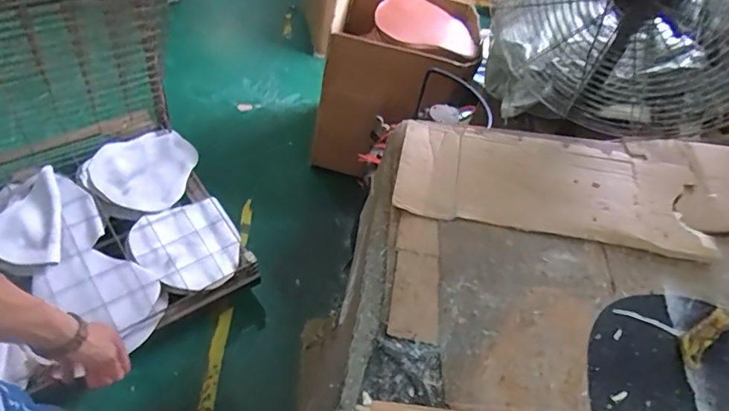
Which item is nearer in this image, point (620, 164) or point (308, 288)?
point (620, 164)

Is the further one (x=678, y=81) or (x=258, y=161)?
(x=258, y=161)

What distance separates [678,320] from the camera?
834 millimetres

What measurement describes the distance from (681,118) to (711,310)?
0.61 metres

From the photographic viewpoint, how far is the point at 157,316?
1.36 metres

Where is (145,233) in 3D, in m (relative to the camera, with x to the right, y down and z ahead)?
(-0.660, 0.084, 1.502)

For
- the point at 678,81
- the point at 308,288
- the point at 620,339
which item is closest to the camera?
the point at 620,339

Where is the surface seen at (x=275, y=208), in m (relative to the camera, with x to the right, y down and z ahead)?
(-0.326, 0.010, 1.827)

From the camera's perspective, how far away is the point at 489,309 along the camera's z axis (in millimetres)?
823

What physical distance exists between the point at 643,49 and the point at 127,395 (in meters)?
1.57

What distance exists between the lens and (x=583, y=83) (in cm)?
133.1

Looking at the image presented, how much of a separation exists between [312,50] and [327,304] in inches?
60.71

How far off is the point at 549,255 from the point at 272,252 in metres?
1.05

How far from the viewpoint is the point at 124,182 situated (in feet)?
5.20

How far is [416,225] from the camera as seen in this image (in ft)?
3.02

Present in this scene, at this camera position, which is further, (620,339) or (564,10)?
(564,10)

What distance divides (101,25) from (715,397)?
1.61 metres

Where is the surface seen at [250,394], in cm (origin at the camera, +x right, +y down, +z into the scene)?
(-32.6, 53.9, 142.4)

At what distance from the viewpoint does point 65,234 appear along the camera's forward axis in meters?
1.44

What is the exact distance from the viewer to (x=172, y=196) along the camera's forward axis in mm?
1596

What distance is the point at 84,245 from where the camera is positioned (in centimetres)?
143.9

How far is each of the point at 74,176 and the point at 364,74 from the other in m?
1.00

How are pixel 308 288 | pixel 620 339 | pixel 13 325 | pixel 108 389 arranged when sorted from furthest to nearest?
pixel 308 288 > pixel 108 389 > pixel 620 339 > pixel 13 325
